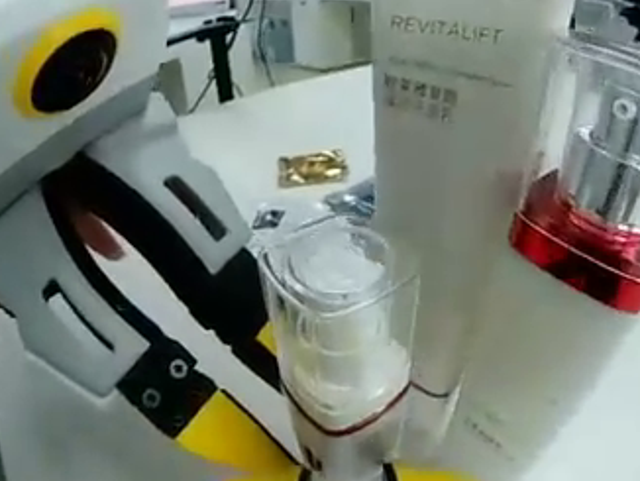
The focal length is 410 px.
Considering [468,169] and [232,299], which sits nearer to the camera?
[468,169]

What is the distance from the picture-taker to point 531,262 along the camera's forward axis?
81mm

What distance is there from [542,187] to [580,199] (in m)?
0.011

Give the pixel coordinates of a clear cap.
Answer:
(611, 185)

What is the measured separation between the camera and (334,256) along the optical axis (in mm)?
82

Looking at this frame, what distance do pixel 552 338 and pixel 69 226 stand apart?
136 mm

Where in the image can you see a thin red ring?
[352,428]

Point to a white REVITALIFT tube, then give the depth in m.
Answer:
[464, 146], 0.099 m

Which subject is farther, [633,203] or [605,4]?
[605,4]

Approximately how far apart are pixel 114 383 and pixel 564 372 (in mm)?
117

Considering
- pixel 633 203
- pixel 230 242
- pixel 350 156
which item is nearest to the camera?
pixel 633 203

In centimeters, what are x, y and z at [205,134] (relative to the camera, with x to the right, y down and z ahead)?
(-14.5, -13.5, 49.9)

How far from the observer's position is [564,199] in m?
0.078

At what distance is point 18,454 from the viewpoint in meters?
0.164

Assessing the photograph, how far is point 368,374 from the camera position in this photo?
0.085m

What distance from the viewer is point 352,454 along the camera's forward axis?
0.336 feet

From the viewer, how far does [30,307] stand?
0.304 feet

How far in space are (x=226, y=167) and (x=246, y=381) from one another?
0.852 ft

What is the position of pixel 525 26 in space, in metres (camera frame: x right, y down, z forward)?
(0.044, -0.049, 0.075)

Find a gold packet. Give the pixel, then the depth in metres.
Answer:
[313, 167], 0.392 metres

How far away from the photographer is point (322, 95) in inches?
23.44
